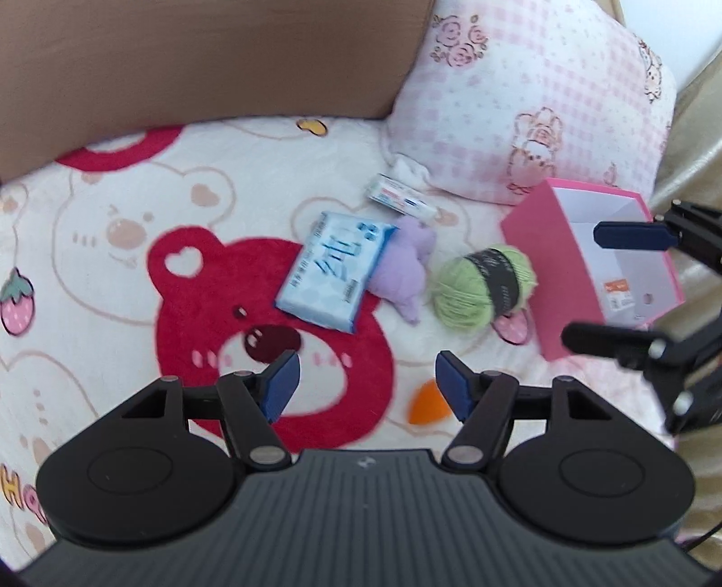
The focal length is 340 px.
Suppose you trimmed away the right half of the picture. Would most of the open pink box at <542, 253> remain?
No.

Suppose a robot must pull the small orange-and-white carton at <618, 294>, not push it, so it lines up with the image centre. Which side of the small orange-and-white carton at <618, 294> should the gripper hold, right or left?
Left.

